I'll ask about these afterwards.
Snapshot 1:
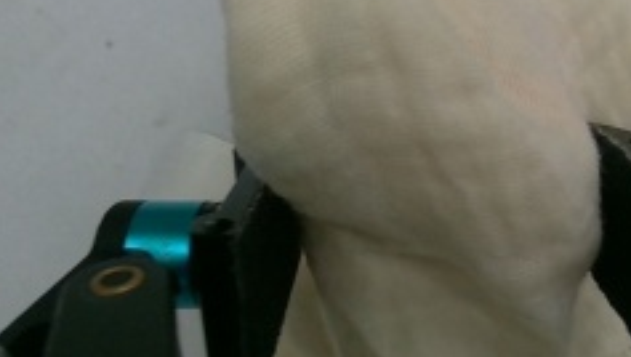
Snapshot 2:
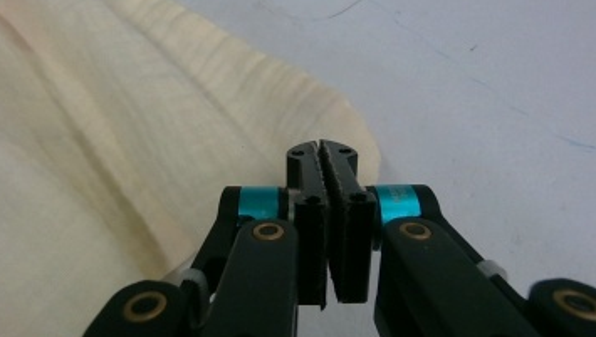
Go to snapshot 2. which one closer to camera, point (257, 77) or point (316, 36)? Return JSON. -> {"value": "point (257, 77)"}
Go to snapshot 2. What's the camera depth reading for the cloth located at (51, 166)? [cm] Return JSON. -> {"value_cm": 14.6}
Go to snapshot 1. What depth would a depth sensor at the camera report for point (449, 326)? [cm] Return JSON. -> {"value_cm": 8.8}
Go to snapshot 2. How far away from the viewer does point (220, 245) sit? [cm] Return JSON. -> {"value_cm": 7.4}
